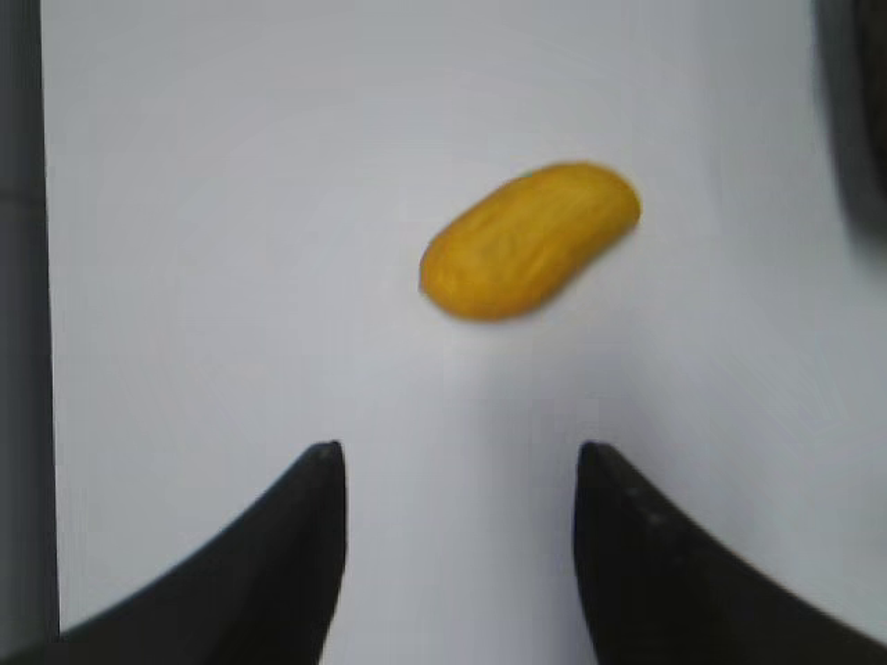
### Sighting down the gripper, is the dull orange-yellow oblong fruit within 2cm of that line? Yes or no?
no

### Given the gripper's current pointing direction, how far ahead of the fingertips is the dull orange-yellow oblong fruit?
about 21.2cm

